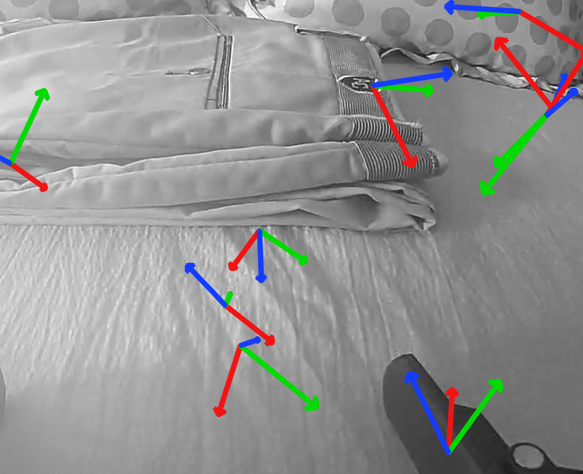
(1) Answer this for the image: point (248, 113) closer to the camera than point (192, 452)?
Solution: No.
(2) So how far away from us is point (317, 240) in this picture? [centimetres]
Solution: Its depth is about 16.9cm.
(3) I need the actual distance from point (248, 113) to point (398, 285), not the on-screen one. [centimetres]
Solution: They're about 8.4cm apart.
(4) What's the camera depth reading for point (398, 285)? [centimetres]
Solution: 15.7cm from the camera.
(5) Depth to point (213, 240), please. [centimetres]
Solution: It's 16.2cm away.
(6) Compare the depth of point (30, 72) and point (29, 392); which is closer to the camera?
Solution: Point (29, 392).
